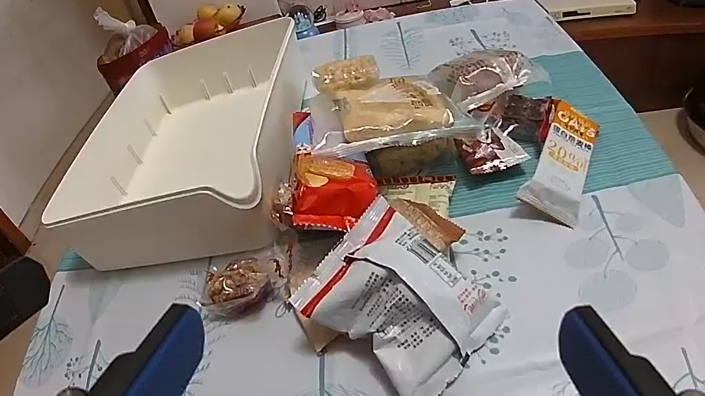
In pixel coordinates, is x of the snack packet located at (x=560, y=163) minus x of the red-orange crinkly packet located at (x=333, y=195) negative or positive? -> positive
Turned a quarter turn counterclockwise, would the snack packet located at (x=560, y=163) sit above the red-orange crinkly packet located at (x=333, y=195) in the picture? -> yes
